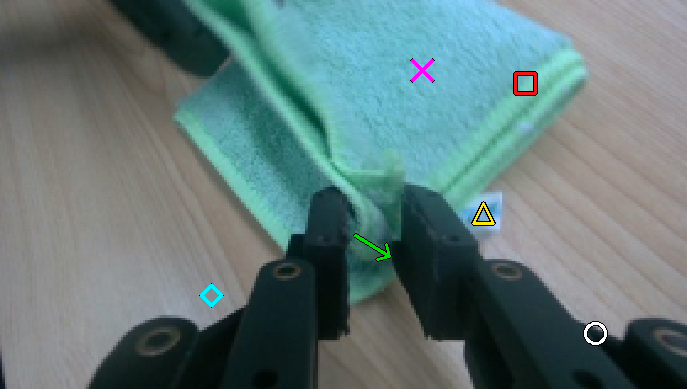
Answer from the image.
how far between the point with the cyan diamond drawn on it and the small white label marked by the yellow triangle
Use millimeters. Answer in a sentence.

distance from the point with the cyan diamond drawn on it to the small white label marked by the yellow triangle is roughly 103 millimetres

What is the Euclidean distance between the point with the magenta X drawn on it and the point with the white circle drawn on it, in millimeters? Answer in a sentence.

distance from the point with the magenta X drawn on it to the point with the white circle drawn on it is roughly 110 millimetres

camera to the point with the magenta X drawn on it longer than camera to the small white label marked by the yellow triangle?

Yes

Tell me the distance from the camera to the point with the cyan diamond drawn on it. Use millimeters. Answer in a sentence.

The z-distance from the camera to the point with the cyan diamond drawn on it is 132 millimetres.

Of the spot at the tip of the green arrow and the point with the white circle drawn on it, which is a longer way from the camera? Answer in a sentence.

Of the spot at the tip of the green arrow and the point with the white circle drawn on it, the one with the larger depth is the spot at the tip of the green arrow.

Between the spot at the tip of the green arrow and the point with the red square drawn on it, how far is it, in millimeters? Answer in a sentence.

The straight-line distance between the point with the red square drawn on it and the spot at the tip of the green arrow is 78 millimetres.

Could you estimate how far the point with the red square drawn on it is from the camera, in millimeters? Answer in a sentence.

The distance from the camera to the point with the red square drawn on it is 123 millimetres.

